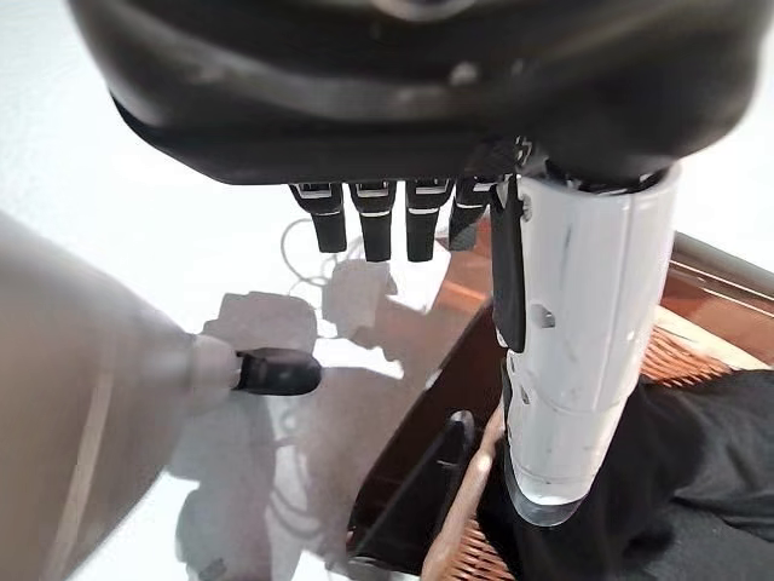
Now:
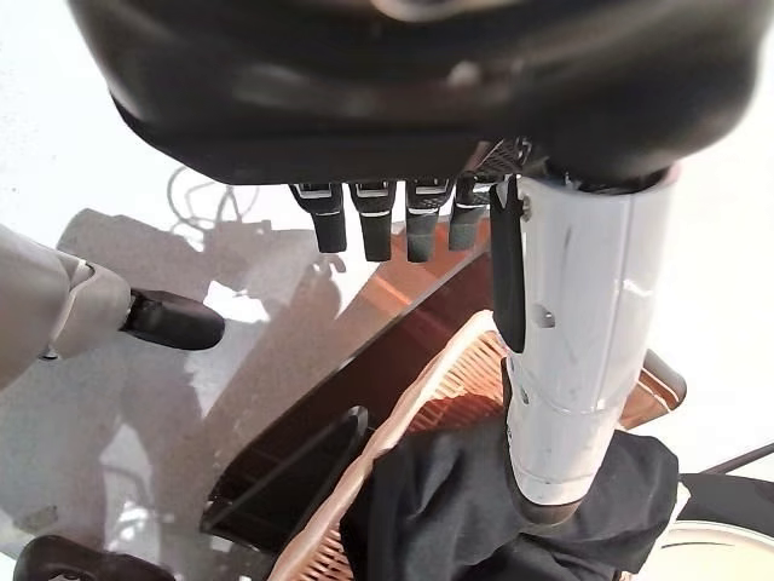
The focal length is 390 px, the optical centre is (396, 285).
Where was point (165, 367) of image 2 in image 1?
[280, 414]
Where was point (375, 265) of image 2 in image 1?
[443, 273]
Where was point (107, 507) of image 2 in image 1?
[263, 552]
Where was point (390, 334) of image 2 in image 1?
[473, 332]
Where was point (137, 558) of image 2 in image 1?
out of view
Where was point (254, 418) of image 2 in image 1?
[369, 445]
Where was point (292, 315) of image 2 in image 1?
[379, 341]
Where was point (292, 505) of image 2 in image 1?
[425, 520]
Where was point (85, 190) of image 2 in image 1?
[181, 277]
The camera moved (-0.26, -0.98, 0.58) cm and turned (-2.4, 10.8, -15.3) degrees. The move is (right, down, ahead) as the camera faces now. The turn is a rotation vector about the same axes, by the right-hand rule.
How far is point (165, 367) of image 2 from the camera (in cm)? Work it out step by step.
Same point in image 1: (280, 414)
Lens distortion: small
Corrected for the turn = (280, 414) rotated by (2.4, -10.8, 15.3) degrees = (166, 359)
Parallax in y = 359 - 367 = -8 px, too small to triangulate
Estimated depth ≈ 49.7 cm
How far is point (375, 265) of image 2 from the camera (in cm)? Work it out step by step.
Same point in image 1: (443, 273)
Lens distortion: small
Corrected for the turn = (443, 273) rotated by (2.4, -10.8, 15.3) degrees = (374, 260)
Parallax in y = 260 - 265 = -5 px, too small to triangulate
Estimated depth ≈ 63.1 cm
